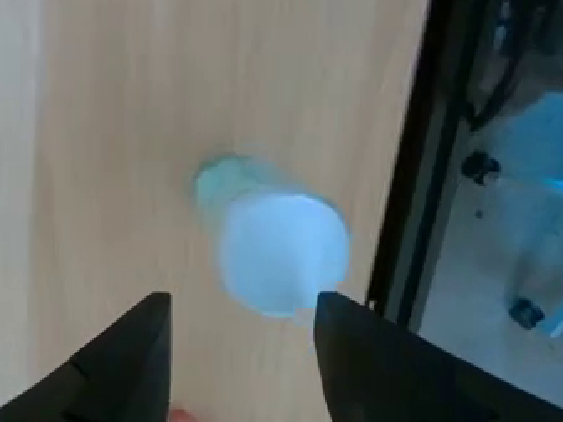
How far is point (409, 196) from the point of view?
9.06 inches

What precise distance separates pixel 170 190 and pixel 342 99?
0.201 ft

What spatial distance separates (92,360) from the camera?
70mm

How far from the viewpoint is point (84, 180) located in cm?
15.7

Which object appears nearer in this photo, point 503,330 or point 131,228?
point 131,228

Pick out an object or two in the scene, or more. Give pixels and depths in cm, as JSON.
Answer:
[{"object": "white-capped bottle", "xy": [282, 248], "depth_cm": 11.2}]

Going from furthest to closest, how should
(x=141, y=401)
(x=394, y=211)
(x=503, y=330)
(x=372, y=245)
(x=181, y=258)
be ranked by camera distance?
(x=503, y=330), (x=394, y=211), (x=372, y=245), (x=181, y=258), (x=141, y=401)

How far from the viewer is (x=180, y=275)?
0.569 ft

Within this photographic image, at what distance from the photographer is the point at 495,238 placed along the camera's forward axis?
1.326 meters

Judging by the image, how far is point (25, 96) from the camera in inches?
5.75

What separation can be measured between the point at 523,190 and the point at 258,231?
1319 mm

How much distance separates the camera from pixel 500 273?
4.448 ft

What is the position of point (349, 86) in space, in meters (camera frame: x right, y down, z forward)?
(0.020, -0.039, 0.176)

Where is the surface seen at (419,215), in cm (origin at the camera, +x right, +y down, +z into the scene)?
(5.6, 0.2, 23.6)

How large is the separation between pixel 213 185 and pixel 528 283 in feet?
4.537

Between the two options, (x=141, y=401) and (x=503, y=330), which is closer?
(x=141, y=401)

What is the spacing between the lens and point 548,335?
4.488 feet

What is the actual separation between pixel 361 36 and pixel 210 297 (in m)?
0.095
